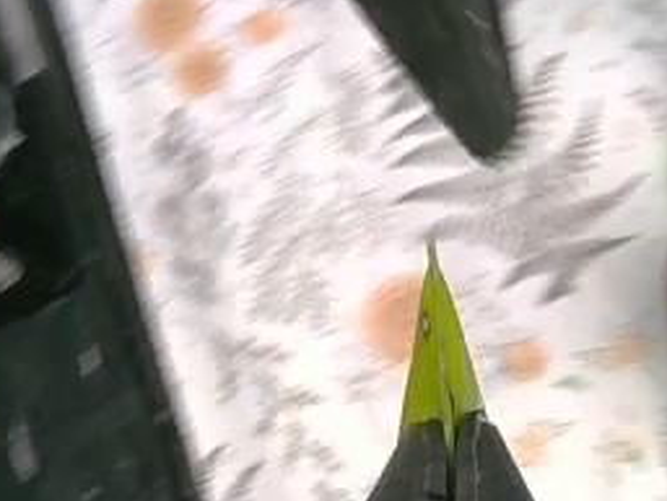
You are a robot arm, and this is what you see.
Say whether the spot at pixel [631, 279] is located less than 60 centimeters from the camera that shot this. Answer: yes
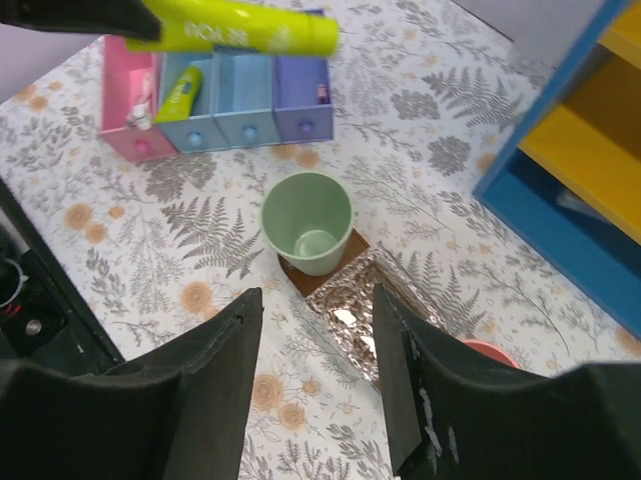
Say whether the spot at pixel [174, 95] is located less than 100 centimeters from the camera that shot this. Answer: yes
